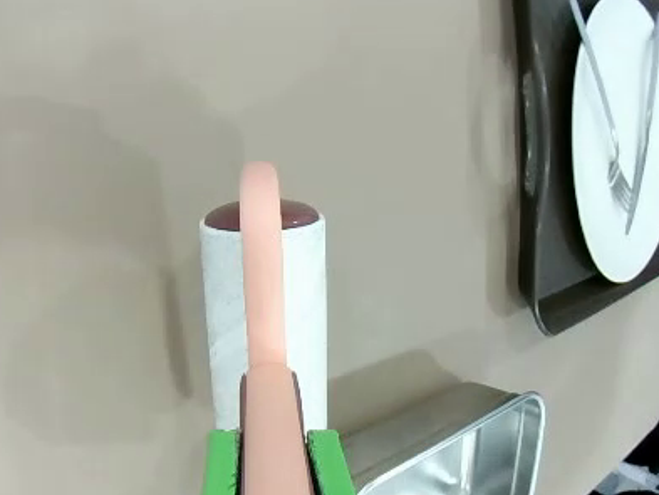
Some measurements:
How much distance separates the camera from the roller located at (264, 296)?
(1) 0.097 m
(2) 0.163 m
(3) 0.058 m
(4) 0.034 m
2
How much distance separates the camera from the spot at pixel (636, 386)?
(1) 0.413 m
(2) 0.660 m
2
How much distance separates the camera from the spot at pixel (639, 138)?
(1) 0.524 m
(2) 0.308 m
1
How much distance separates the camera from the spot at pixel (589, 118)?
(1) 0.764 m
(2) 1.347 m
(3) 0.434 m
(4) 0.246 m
3
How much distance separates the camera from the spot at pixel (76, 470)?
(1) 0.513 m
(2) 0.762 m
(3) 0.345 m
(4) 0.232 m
4
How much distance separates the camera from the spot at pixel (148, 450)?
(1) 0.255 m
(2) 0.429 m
1
